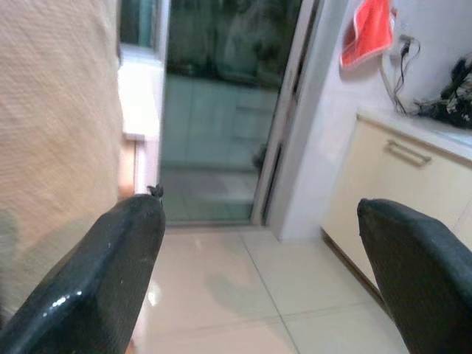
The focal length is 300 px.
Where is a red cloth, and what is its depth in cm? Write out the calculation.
Location: (371, 31)
Endpoints: (351, 29), (392, 42)
Size in the image = sqrt((392 - 351)^2 + (42 - 29)^2) = 43 px
True size ≈ 15.9 cm
Distance = focal length * true size / size in the image = 300 * 15.9 / 43 = 110.9 cm
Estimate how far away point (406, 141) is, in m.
1.103
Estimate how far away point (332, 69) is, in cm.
116.9
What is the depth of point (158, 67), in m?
1.017
